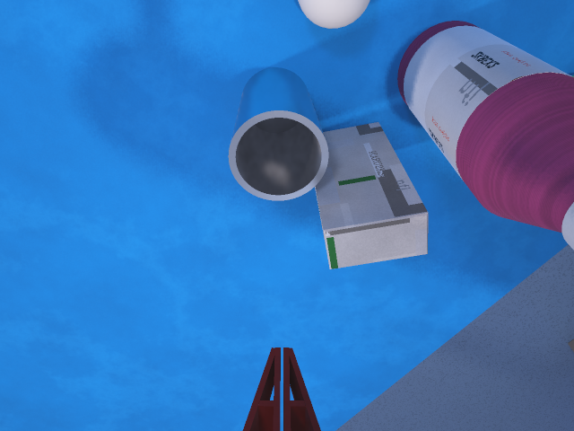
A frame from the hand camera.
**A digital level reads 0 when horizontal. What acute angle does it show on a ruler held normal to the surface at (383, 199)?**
About 0 degrees.

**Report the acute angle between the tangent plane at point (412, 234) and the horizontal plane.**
About 0 degrees.

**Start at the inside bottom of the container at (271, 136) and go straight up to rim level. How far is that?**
About 2.9 in.

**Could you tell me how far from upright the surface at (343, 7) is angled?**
About 67 degrees.

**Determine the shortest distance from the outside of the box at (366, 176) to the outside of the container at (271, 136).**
About 0.2 in.

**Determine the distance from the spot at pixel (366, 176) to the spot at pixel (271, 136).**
About 3.0 in.

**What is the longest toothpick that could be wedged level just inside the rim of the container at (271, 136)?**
About 1.7 in.

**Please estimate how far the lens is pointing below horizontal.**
About 56 degrees.

